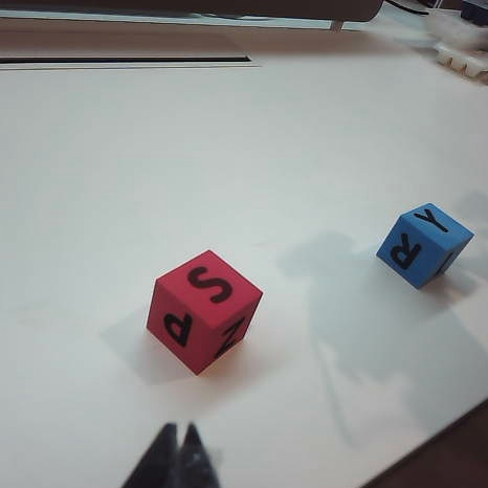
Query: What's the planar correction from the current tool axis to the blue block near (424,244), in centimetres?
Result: right 18.3 cm and down 12.1 cm
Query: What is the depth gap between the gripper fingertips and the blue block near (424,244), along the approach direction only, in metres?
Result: about 0.314 m
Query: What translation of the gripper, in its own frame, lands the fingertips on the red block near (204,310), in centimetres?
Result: left 0.6 cm, down 9.8 cm and forward 18.0 cm
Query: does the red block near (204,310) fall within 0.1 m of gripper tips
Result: nope
